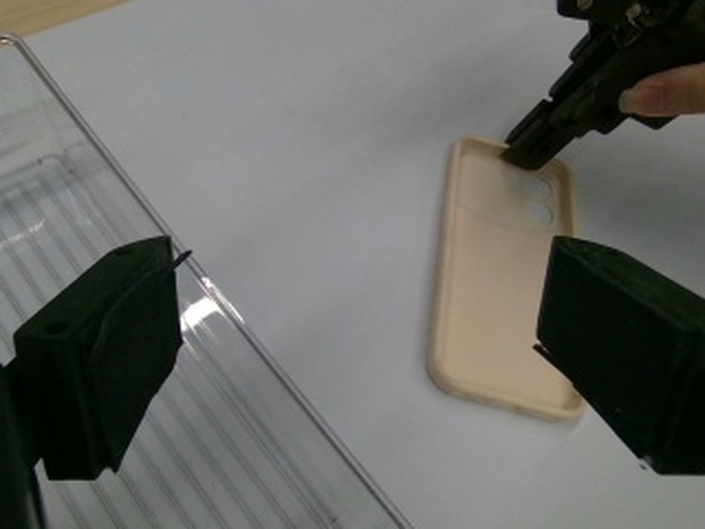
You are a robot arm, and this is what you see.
[request] How far back from the lens is the spot at pixel 569,221 in m?
[reply] 0.304 m
[request] the depth at the spot at pixel 523,289 in m?
[reply] 0.273 m
[request] Is the spot at pixel 34,221 more distant from the camera than 0.47 m?
[reply] no
[request] Please identify which of the spot at pixel 675,201 and the spot at pixel 62,327 is nearest the camera.
[reply] the spot at pixel 62,327
[request] What's the depth to the spot at pixel 93,239 in m?
[reply] 0.231 m
[request] What is the direct line distance between the spot at pixel 675,201 and the spot at pixel 569,221 in m?
[reply] 0.094 m
[request] Give me the range from the camera to the spot at pixel 205,228. Report lengths in m.
[reply] 0.249 m
[request] how far between the spot at pixel 523,289 and the spot at pixel 34,221
Report lengths in m.
[reply] 0.260 m
